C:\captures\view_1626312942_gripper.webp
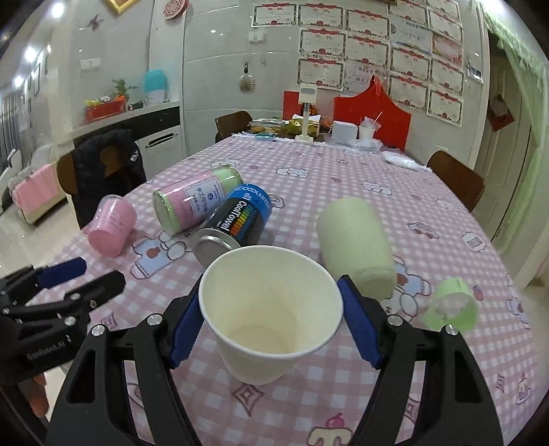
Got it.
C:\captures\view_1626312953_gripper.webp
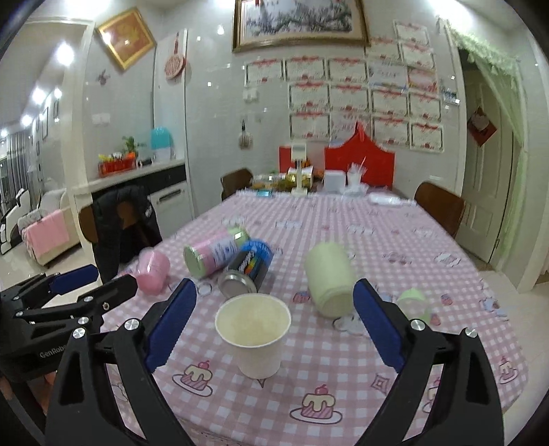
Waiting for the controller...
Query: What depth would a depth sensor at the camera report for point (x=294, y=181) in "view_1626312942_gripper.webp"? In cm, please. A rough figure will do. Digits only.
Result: 46
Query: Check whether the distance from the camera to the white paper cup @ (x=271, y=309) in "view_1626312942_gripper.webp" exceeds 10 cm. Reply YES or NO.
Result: YES
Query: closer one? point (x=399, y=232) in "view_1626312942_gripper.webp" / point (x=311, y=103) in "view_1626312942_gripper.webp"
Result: point (x=399, y=232) in "view_1626312942_gripper.webp"
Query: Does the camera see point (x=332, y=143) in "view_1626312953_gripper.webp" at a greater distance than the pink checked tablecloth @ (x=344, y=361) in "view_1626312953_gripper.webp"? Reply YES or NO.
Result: YES
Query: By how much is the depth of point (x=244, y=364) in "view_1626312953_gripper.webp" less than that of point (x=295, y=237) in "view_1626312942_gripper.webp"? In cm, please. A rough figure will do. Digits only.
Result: 12
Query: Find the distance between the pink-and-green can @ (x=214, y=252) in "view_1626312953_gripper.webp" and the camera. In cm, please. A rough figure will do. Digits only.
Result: 39
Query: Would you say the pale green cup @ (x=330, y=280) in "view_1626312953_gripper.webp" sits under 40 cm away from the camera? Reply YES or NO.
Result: YES
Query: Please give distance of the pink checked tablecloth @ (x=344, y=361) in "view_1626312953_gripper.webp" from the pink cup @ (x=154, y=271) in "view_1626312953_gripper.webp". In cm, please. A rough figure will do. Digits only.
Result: 33
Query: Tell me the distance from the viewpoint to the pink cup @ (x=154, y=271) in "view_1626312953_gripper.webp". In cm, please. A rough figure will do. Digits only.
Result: 33
